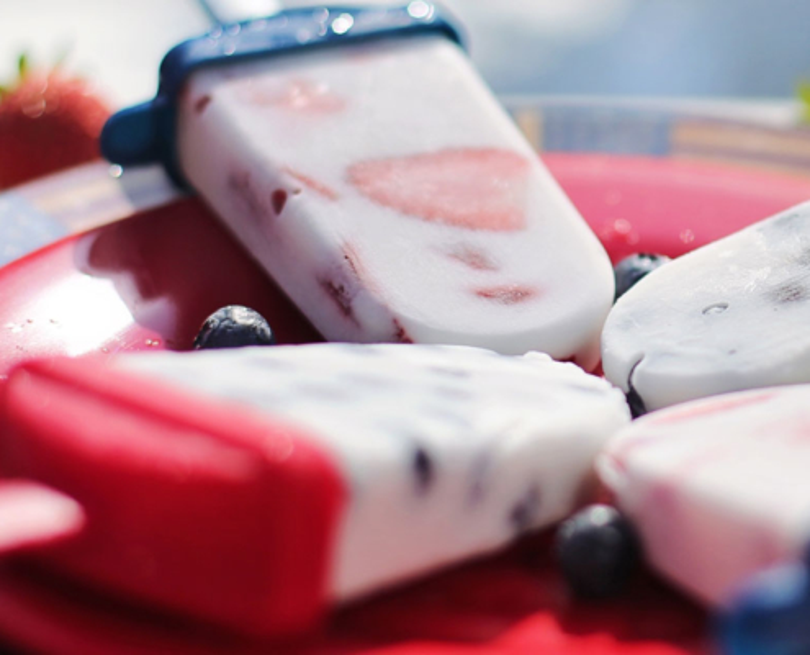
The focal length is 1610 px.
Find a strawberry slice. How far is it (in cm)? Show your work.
Pixel: (450, 187)
Edges: (349, 179), (526, 192)
Span in the image = √((526 - 349)² + (192 - 179)²) = 177 px
Physical span ≈ 3.0 cm
Depth = focal length × physical span / span in the image = 1610 × 3.0 / 177 = 27.3 cm
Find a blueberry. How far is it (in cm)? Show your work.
Pixel: (598, 551)
Edges: (594, 596), (599, 505)
Span in the image = √((599 - 594)² + (596 - 505)²) = 91 px
Physical span ≈ 1.1 cm
Depth = focal length × physical span / span in the image = 1610 × 1.1 / 91 = 19.5 cm
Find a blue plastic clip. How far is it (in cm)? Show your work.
Pixel: (252, 43)
Edges: (102, 131), (432, 4)
Span in the image = √((432 - 102)² + (131 - 4)²) = 354 px
Physical span ≈ 6.4 cm
Depth = focal length × physical span / span in the image = 1610 × 6.4 / 354 = 29.1 cm
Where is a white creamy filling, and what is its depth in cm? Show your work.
Pixel: (423, 442)
Edges: (118, 364), (589, 472)
Span in the image = √((589 - 118)² + (472 - 364)²) = 483 px
Physical span ≈ 6.1 cm
Depth = focal length × physical span / span in the image = 1610 × 6.1 / 483 = 20.3 cm
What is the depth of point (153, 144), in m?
0.29
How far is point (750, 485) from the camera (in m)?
0.19
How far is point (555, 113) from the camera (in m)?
0.38
